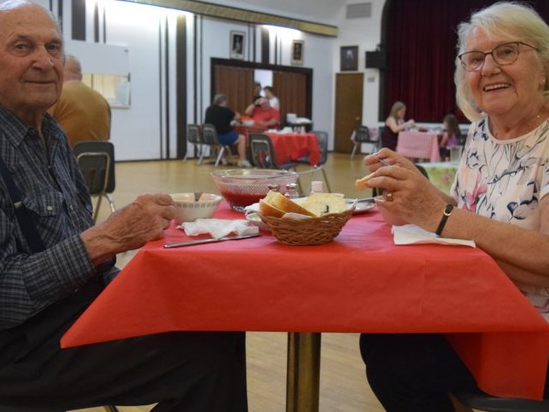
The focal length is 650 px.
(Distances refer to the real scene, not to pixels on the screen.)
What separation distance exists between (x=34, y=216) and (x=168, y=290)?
0.44 m

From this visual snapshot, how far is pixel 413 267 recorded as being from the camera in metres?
1.18

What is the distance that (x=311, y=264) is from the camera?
119 centimetres

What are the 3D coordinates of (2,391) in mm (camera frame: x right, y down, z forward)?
(-582, 396, 1381)

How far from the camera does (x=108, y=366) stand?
1388 mm

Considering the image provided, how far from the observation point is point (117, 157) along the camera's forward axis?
1300cm

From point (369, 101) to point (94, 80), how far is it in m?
7.26

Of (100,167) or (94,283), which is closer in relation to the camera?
(94,283)

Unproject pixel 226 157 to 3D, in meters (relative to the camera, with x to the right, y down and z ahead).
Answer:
(-1.01, -1.01, 13.66)

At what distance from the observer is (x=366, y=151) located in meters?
17.2

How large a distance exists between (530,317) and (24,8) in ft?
4.37

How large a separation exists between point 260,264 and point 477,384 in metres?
0.58

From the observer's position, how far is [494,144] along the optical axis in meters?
1.67

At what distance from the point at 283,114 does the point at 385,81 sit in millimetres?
2769

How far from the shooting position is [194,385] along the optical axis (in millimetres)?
1386

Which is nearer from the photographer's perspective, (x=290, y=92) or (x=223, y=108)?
(x=223, y=108)

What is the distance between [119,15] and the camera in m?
12.6

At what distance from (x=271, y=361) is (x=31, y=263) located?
1.67 meters

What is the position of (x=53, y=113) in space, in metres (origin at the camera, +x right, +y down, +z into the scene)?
(-1.64, -0.68, 4.79)

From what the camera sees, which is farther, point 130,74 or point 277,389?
point 130,74

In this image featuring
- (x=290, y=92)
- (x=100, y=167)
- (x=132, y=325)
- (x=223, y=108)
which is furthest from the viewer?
(x=290, y=92)

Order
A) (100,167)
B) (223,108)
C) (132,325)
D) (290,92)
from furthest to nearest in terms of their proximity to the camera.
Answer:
(290,92)
(223,108)
(100,167)
(132,325)

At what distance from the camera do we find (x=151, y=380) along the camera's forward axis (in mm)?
1394
